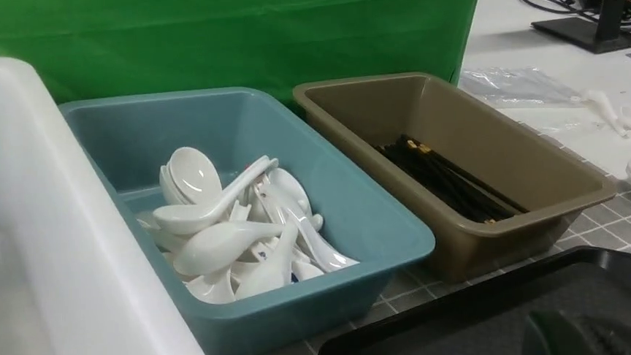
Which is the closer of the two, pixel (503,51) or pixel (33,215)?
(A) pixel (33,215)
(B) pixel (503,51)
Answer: (A) pixel (33,215)
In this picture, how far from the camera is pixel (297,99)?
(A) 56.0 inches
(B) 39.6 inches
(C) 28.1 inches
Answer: (C) 28.1 inches
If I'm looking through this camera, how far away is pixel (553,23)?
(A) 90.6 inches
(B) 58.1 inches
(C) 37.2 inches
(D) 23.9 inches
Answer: (B) 58.1 inches
